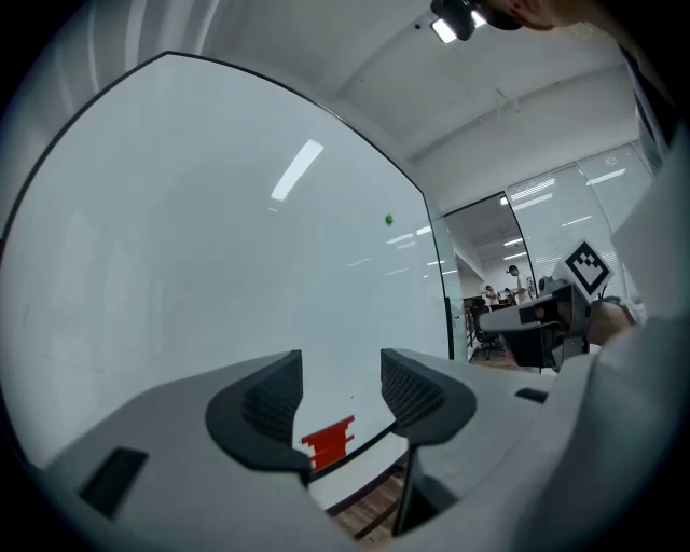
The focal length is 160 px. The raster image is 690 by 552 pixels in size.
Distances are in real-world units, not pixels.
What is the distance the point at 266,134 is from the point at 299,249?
25.0 cm

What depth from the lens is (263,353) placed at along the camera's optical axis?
0.592 ft

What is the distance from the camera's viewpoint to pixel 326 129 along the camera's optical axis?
0.369m

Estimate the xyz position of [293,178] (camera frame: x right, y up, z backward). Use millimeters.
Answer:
(-91, 173, -267)

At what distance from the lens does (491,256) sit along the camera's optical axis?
3.257m

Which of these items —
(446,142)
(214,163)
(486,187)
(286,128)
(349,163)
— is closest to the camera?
(214,163)

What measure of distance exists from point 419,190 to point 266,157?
0.809m

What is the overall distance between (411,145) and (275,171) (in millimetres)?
2866

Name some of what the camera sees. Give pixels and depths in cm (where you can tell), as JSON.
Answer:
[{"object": "little round green magnet", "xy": [389, 220], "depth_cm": 45.2}, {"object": "small red block", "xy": [327, 445]}]

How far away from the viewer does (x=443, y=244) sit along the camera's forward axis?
5.558 feet

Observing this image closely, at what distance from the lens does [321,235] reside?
0.926ft

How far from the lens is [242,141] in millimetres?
210

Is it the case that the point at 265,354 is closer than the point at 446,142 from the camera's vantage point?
Yes

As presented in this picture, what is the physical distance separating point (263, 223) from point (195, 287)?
0.406 ft

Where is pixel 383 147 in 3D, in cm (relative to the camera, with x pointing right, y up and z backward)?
(55.4, 177.3, -193.2)

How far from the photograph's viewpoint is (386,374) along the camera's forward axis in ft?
0.278

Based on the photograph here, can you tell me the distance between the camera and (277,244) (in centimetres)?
22.6

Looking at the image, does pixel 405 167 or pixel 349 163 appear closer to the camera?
pixel 349 163
